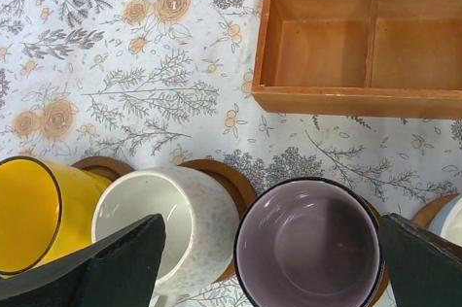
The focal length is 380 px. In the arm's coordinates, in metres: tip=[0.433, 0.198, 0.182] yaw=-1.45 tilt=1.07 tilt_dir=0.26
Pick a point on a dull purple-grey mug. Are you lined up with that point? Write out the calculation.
Dull purple-grey mug: at (307, 259)
Going straight down, the gripper lands at: (325, 235)
Gap right in the picture ≈ -0.014 m
Gap up in the picture ≈ -0.018 m
Picture right, in the arm's axes = (cos(yaw), sin(yaw)) = (cos(-1.45), sin(-1.45)) = (0.121, -0.993)
Picture up, in the arm's axes = (-sin(yaw), cos(yaw)) = (0.993, 0.121)
Move = gap right · picture right + gap up · picture up = -0.014 · (0.121, -0.993) + (-0.018) · (0.993, 0.121) = (-0.020, 0.012) m
New position = tip + move = (0.433, 0.198) + (-0.020, 0.012) = (0.413, 0.210) m
Length of the move = √((-0.020)² + 0.012²) = 0.023 m
Lined up (within 0.02 m)? 0.023 ≥ 0.02, so no
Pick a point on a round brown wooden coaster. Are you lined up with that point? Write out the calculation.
Round brown wooden coaster: at (234, 182)
Going straight down, the gripper lands at: (325, 235)
Gap right in the picture ≈ -0.076 m
Gap up in the picture ≈ 0.046 m
Picture right, in the arm's axes = (cos(yaw), sin(yaw)) = (cos(-1.45), sin(-1.45)) = (0.121, -0.993)
Picture up, in the arm's axes = (-sin(yaw), cos(yaw)) = (0.993, 0.121)
Move = gap right · picture right + gap up · picture up = -0.076 · (0.121, -0.993) + 0.046 · (0.993, 0.121) = (0.036, 0.081) m
New position = tip + move = (0.433, 0.198) + (0.036, 0.081) = (0.469, 0.279) m
Length of the move = √(0.036² + 0.081²) = 0.089 m
Lined up (within 0.02 m)? 0.089 ≥ 0.02, so no
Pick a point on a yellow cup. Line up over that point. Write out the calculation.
Yellow cup: at (31, 210)
Going straight down, the gripper lands at: (325, 235)
Gap right in the picture ≈ -0.251 m
Gap up in the picture ≈ 0.023 m
Picture right, in the arm's axes = (cos(yaw), sin(yaw)) = (cos(-1.45), sin(-1.45)) = (0.121, -0.993)
Picture up, in the arm's axes = (-sin(yaw), cos(yaw)) = (0.993, 0.121)
Move = gap right · picture right + gap up · picture up = -0.251 · (0.121, -0.993) + 0.023 · (0.993, 0.121) = (-0.008, 0.252) m
New position = tip + move = (0.433, 0.198) + (-0.008, 0.252) = (0.425, 0.450) m
Length of the move = √((-0.008)² + 0.252²) = 0.252 m
Lined up before moving (within 0.02 m)? 0.252 ≥ 0.02, so no
